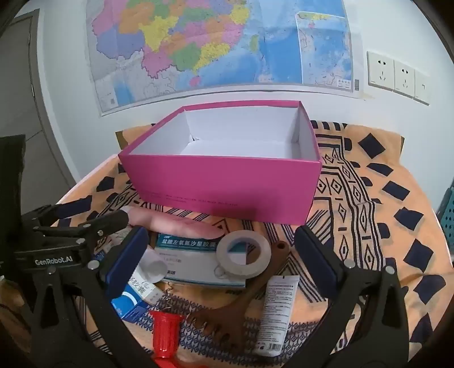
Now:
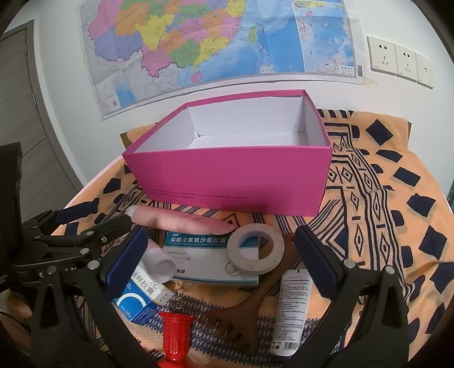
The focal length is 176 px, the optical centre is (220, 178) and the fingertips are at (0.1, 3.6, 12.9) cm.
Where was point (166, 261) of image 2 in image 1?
[158, 262]
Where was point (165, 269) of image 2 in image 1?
[157, 269]
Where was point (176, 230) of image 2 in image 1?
[168, 232]
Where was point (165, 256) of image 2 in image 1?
[157, 257]
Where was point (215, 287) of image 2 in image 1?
[204, 289]
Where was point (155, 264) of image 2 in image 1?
[148, 265]
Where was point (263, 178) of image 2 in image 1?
[252, 189]
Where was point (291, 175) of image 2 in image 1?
[279, 187]
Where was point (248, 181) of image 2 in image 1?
[238, 190]
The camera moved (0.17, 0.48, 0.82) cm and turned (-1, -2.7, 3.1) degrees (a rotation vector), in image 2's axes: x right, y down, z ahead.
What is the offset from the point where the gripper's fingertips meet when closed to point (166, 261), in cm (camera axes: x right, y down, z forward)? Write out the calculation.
Match in image 1: (158, 262)
Lens distortion: too large to triangulate
Depth ≈ 15.9 cm
Right of the camera ≈ -5.6 cm
Down from the camera ≈ 8.5 cm
Offset = (right, down, depth) − fingertips = (-5.6, 8.5, 15.9) − (0.1, 3.6, 12.9) = (-5.7, 4.9, 3.0) cm
Between the fingers? no
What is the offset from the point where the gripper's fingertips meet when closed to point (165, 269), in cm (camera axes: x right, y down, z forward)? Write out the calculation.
Match in image 1: (157, 269)
Lens distortion: too large to triangulate
Depth ≈ 15.8 cm
Right of the camera ≈ -5.7 cm
Down from the camera ≈ 9.4 cm
Offset = (right, down, depth) − fingertips = (-5.7, 9.4, 15.8) − (0.1, 3.6, 12.9) = (-5.8, 5.8, 2.9) cm
Between the fingers? no
